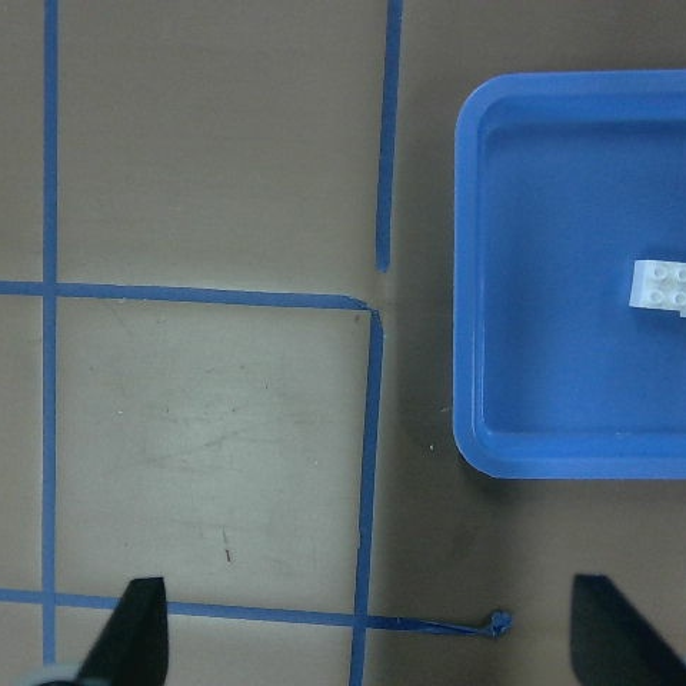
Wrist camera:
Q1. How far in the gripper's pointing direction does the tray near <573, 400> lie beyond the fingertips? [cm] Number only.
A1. 31.4

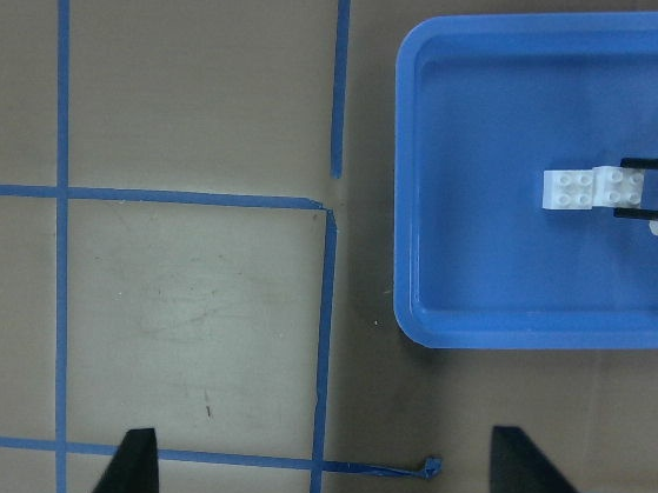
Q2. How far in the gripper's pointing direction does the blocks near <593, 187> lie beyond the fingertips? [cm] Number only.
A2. 29.3

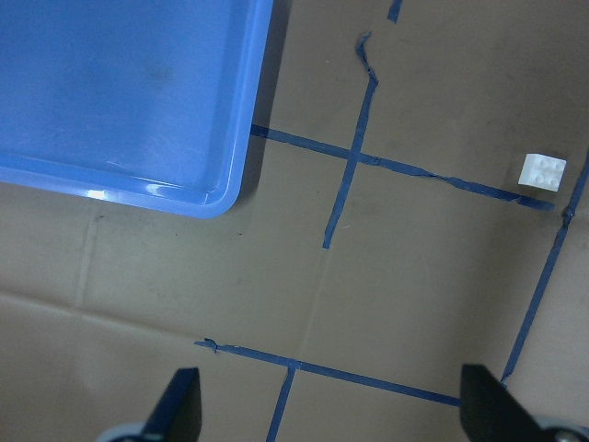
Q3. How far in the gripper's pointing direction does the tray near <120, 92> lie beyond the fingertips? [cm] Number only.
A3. 28.7

